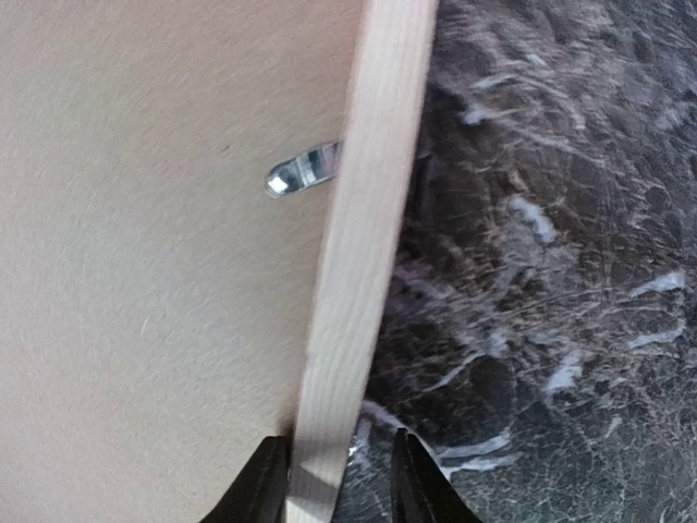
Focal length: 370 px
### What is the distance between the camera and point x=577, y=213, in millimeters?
Looks like 85 mm.

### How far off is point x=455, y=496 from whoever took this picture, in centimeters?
6.2 cm, roughly.

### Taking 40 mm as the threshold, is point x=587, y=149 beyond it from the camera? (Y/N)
Y

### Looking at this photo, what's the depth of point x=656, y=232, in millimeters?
The depth is 81 mm.

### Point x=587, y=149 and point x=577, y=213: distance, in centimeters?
approx 1.8 cm

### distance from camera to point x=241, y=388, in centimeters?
Looks like 9.5 cm.

